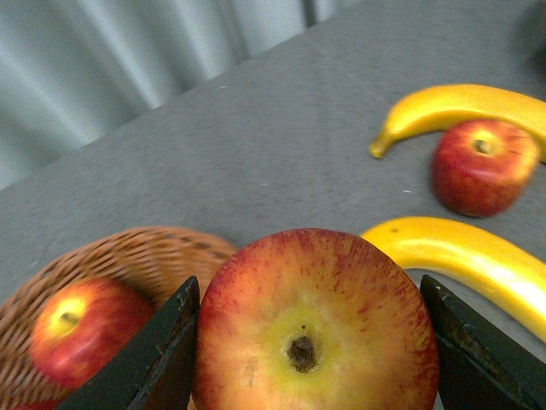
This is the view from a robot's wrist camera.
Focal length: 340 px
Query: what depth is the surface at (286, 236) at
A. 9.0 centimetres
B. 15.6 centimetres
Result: A. 9.0 centimetres
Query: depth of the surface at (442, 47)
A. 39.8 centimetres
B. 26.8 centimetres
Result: A. 39.8 centimetres
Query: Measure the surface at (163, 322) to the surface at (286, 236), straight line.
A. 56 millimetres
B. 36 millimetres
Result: B. 36 millimetres
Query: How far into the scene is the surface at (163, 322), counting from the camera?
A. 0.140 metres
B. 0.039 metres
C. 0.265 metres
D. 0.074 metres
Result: D. 0.074 metres
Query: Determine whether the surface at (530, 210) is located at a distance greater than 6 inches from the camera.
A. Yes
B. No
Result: A. Yes
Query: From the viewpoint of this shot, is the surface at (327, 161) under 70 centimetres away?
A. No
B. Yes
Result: B. Yes
